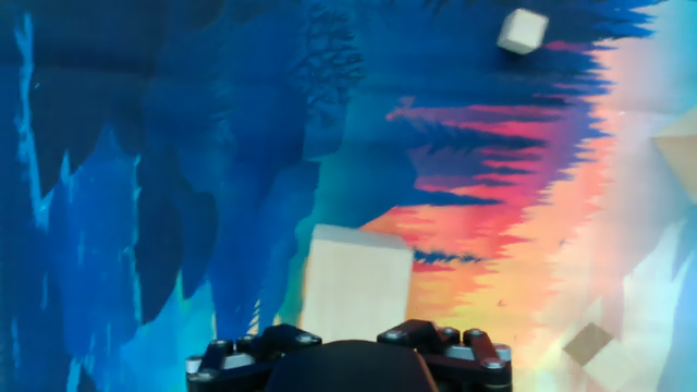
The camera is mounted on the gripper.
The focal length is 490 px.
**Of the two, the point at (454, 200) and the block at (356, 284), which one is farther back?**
point at (454, 200)

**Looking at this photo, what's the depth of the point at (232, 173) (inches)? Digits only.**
13.5

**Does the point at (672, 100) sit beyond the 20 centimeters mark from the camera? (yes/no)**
yes

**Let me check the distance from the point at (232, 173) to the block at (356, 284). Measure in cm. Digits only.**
12.0

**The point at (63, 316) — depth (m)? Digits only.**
0.352

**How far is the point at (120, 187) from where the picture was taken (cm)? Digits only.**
34.1

